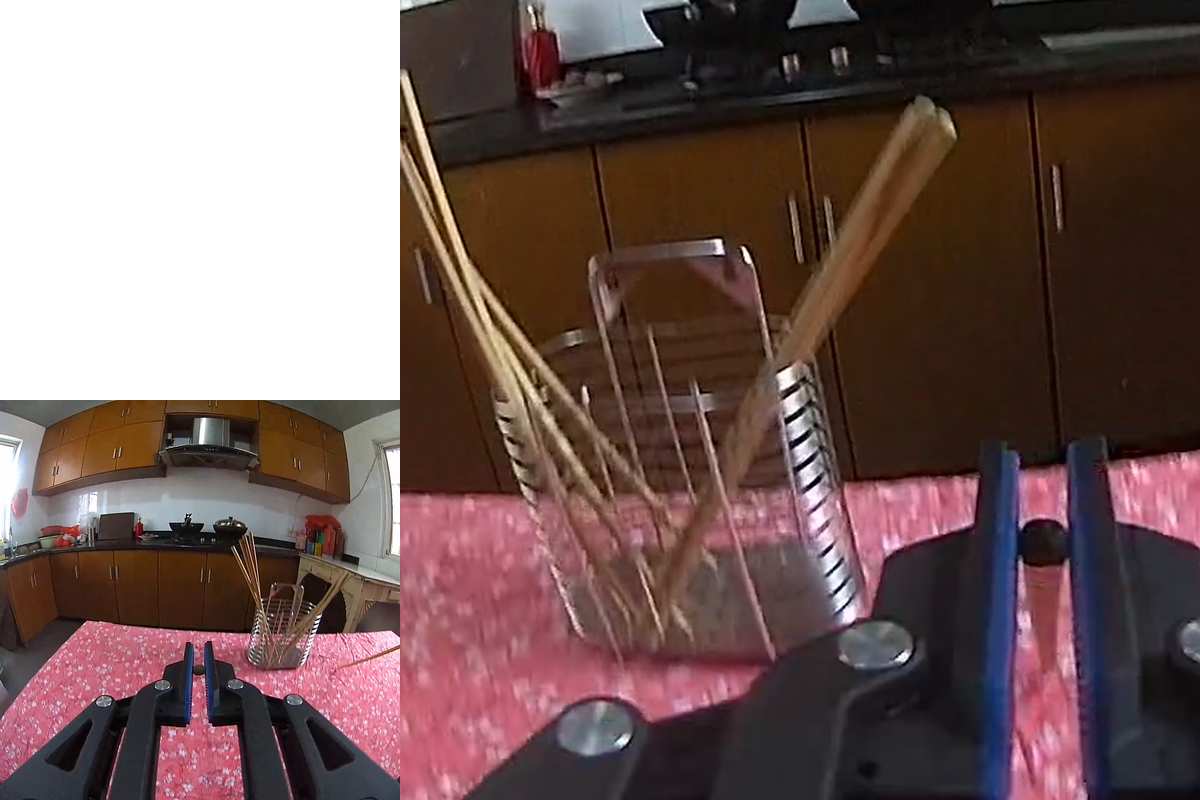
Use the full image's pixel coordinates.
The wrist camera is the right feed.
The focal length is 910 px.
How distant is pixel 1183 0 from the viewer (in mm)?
1686

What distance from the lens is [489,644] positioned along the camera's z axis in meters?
0.430

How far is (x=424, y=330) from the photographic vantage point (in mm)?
1695

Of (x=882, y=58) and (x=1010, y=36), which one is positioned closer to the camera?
(x=882, y=58)

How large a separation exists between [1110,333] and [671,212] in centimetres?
78.1

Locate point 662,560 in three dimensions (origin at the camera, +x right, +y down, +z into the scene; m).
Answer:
(-0.062, 0.070, 0.391)

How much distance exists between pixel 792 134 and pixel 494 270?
0.622m

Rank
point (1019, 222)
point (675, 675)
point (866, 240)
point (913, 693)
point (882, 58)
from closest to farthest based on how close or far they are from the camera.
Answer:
point (913, 693) → point (866, 240) → point (675, 675) → point (1019, 222) → point (882, 58)

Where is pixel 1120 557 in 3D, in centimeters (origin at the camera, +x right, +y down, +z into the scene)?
(3.3, 1.7, 9.1)

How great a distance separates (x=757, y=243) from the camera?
1509mm

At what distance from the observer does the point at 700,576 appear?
1.277 feet

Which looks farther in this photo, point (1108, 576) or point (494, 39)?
point (494, 39)

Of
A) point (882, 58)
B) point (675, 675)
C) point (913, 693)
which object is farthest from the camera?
point (882, 58)

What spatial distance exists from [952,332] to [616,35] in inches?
42.10

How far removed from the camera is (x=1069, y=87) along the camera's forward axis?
1.317 meters

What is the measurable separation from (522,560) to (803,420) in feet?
0.752

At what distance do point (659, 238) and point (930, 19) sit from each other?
24.53 inches

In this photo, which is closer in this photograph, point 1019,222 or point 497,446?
point 1019,222

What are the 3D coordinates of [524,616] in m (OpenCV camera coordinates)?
(-0.147, 0.114, 0.448)

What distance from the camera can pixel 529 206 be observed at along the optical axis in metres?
1.546

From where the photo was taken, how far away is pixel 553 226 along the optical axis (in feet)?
5.097

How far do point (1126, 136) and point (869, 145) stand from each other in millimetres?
419

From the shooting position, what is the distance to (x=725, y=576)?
0.385m
